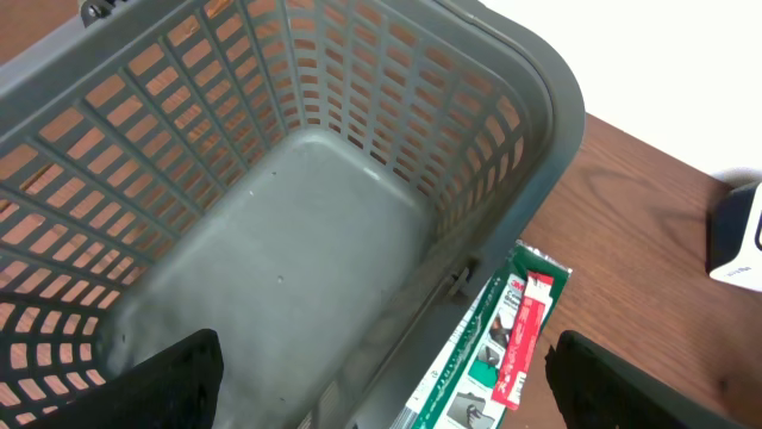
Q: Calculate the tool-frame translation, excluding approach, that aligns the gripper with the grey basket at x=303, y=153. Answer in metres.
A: It's 0.104 metres to the left and 0.074 metres down in the gripper's frame.
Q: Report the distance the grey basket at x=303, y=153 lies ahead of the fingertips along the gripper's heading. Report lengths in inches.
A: The grey basket at x=303, y=153: 16.1 inches.
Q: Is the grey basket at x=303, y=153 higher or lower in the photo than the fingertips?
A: In the photo, the grey basket at x=303, y=153 appears higher than the fingertips.
